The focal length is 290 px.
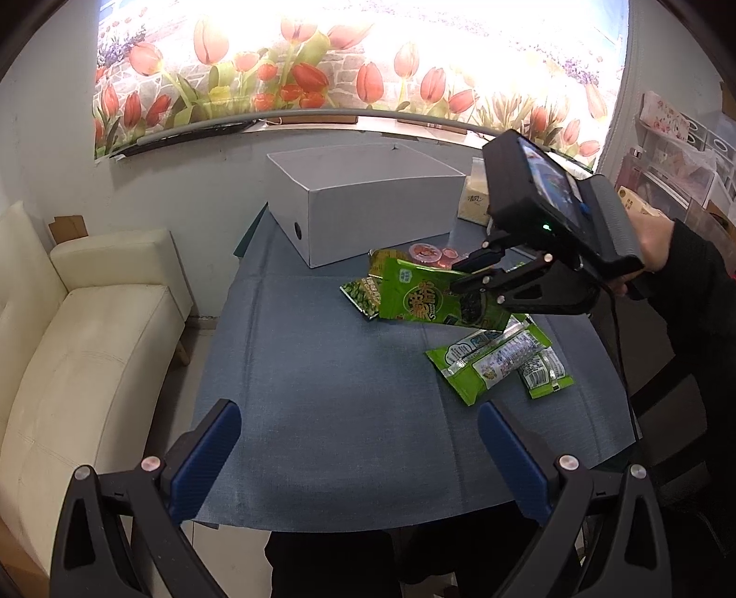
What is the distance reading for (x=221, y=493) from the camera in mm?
187

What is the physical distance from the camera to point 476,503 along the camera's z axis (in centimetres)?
20.3

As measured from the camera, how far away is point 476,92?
0.533 m

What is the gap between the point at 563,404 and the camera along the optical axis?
0.281 metres

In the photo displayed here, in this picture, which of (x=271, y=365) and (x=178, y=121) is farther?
(x=178, y=121)

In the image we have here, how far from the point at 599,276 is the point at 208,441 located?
0.760ft

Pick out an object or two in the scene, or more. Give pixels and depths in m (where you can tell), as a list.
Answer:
- open white box (361, 198): 0.373 m
- cream sofa (85, 332)
- tulip-print panel (318, 62)

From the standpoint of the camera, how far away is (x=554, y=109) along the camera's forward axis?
0.550 m

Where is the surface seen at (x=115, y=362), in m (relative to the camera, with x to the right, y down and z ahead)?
(-0.643, 0.148, 0.511)

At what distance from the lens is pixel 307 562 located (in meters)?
0.220

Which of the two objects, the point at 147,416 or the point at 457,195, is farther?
the point at 147,416

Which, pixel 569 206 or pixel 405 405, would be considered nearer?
pixel 569 206

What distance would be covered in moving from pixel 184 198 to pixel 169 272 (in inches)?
9.52

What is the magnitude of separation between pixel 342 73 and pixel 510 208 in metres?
0.575

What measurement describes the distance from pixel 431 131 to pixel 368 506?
84.2 centimetres

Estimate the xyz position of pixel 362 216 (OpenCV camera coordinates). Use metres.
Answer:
(-0.007, -0.116, 0.394)

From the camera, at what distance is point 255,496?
0.628 ft

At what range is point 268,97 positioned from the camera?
49.6cm
